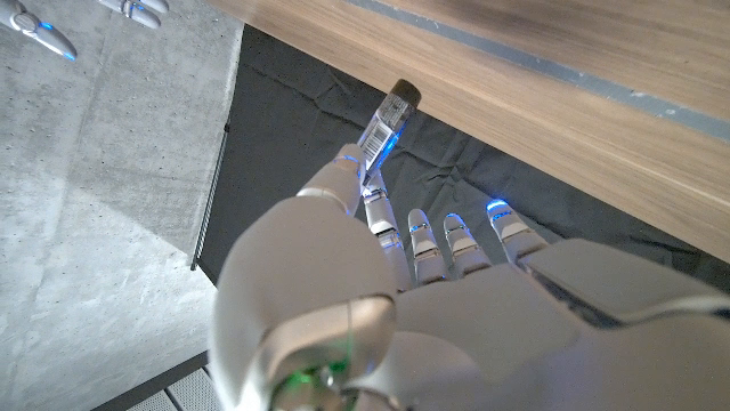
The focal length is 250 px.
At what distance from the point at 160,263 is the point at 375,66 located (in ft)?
3.495

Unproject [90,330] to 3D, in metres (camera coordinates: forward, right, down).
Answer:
(0.889, -0.968, 0.362)

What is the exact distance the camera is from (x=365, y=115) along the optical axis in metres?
0.620

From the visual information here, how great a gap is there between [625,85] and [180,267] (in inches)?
52.67

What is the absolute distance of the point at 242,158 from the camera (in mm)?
875

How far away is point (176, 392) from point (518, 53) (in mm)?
1766

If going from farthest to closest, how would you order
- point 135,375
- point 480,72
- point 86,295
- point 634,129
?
point 135,375
point 86,295
point 480,72
point 634,129

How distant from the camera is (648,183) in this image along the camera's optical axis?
26.1cm

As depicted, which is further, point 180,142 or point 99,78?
point 180,142

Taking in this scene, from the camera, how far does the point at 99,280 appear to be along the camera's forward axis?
828mm

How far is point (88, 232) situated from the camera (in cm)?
73.8

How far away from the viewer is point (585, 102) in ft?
0.661

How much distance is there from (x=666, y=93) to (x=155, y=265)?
130.1cm

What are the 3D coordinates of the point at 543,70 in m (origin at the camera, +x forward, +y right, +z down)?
(0.196, 0.137, -0.105)

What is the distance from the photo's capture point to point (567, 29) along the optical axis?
0.152m

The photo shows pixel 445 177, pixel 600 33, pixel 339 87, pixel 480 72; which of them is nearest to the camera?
pixel 600 33

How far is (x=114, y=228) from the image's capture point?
79.0 centimetres

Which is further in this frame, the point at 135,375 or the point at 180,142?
the point at 135,375

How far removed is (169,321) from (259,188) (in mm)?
826

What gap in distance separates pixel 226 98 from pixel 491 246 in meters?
0.924

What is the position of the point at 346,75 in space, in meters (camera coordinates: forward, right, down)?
(0.627, -0.050, -0.324)

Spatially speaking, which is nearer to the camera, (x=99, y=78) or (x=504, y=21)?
(x=504, y=21)

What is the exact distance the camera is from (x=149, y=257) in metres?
0.929
